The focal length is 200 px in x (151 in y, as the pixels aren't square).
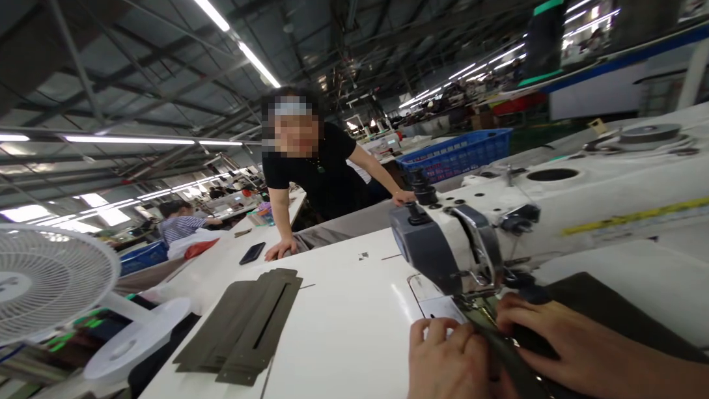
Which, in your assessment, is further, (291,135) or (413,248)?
(291,135)

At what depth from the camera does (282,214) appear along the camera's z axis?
0.821m

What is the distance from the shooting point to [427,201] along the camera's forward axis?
7.86 inches

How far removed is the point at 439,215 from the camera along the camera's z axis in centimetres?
17.6

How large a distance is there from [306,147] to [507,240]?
0.664m

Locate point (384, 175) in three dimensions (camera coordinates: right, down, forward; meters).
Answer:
(0.124, -0.132, 0.894)

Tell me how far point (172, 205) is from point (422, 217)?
245.7 cm

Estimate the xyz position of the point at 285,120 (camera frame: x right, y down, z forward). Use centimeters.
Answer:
(-22.4, -33.4, 67.0)

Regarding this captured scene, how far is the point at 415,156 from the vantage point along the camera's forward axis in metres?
1.771

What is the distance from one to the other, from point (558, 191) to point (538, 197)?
0.016m

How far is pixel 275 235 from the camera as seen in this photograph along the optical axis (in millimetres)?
1017

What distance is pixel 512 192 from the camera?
0.584ft

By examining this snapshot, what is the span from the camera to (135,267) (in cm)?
201.9

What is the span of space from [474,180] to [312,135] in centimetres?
59.9

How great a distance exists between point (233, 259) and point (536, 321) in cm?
103.3

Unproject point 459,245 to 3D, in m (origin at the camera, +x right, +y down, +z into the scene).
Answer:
(0.086, 0.051, 0.170)

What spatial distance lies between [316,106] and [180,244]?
1.594 meters

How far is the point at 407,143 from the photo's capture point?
3304 mm

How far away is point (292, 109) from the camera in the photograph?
0.678 metres
